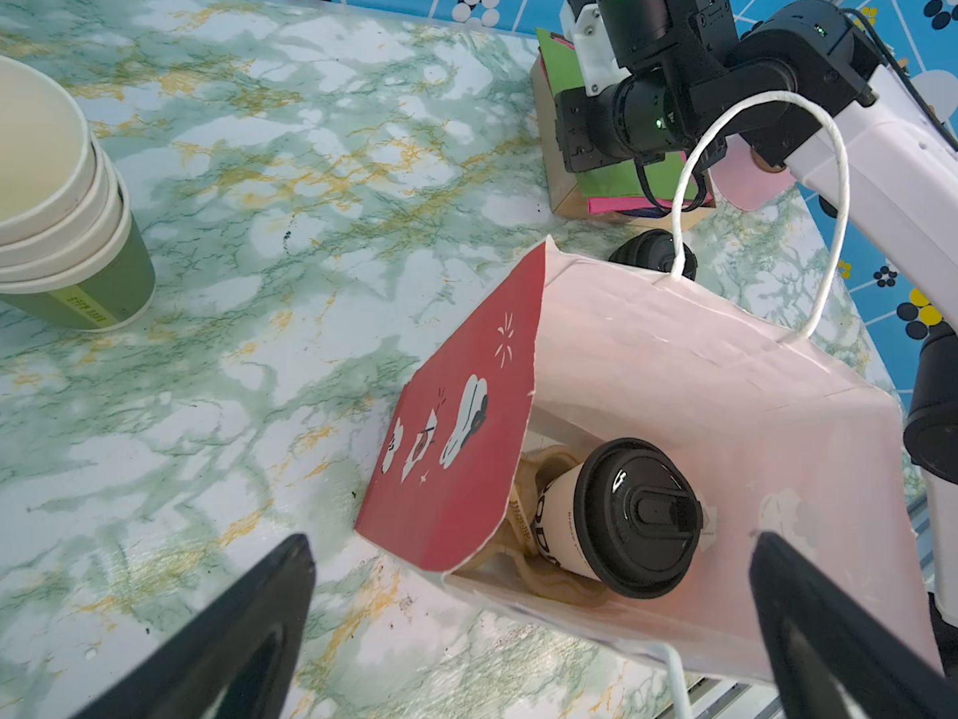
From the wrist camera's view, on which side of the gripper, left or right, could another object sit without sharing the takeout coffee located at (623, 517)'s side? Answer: left
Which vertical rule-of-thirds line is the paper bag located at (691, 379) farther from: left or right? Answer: left
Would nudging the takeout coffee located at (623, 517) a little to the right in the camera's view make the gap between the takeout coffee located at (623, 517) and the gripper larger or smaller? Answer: larger
